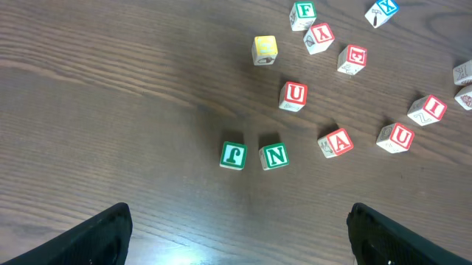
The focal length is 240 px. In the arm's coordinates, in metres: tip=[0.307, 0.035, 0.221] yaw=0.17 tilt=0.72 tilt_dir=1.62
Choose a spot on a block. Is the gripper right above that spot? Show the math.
Block: at (426, 111)
Spot straight below the gripper: (216, 202)
Offset right in the image ≈ 0.296 m
Offset up in the image ≈ 0.130 m
Image right, in the arm's axes = (cos(yaw), sin(yaw)) = (cos(0.17), sin(0.17)) = (0.986, 0.169)
Image up, in the arm's axes = (-sin(yaw), cos(yaw)) = (-0.169, 0.986)
Move = offset right × image right + offset up × image up = 0.296 × (0.986, 0.169) + 0.130 × (-0.169, 0.986) = (0.270, 0.178) m
Goal = tip + move = (0.307, 0.035) + (0.270, 0.178) = (0.577, 0.213) m
Distance to move = √(0.270² + 0.178²) = 0.323 m
Lined up (within 0.02 m)? 0.323 ≥ 0.02, so no
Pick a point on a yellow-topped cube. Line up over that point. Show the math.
Yellow-topped cube: at (264, 50)
Spot straight below the gripper: (216, 202)
Offset right in the image ≈ 0.059 m
Offset up in the image ≈ 0.210 m
Image right, in the arm's axes = (cos(yaw), sin(yaw)) = (cos(0.17), sin(0.17)) = (0.986, 0.169)
Image up, in the arm's axes = (-sin(yaw), cos(yaw)) = (-0.169, 0.986)
Move = offset right × image right + offset up × image up = 0.059 × (0.986, 0.169) + 0.210 × (-0.169, 0.986) = (0.023, 0.217) m
Goal = tip + move = (0.307, 0.035) + (0.023, 0.217) = (0.330, 0.252) m
Distance to move = √(0.023² + 0.217²) = 0.218 m
Lined up before the move (within 0.02 m)? 0.218 ≥ 0.02, so no
